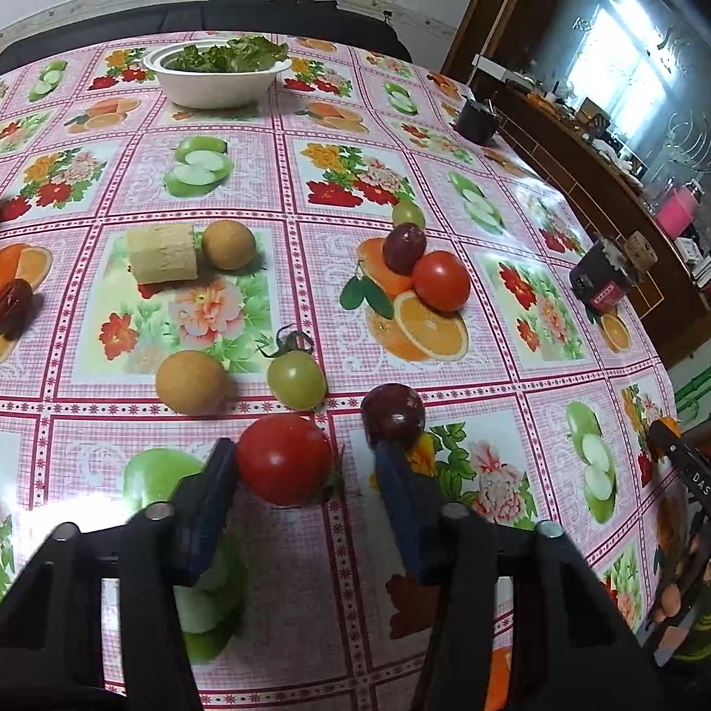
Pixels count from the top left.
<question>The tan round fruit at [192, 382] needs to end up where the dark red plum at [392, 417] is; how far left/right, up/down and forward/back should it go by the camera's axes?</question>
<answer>Right 7.4 cm, down 1.4 cm and forward 0.6 cm</answer>
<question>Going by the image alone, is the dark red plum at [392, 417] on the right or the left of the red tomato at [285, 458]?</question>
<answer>Right</answer>
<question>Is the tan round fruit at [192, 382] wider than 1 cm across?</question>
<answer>Yes</answer>
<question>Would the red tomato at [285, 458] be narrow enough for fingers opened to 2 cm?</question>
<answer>No</answer>
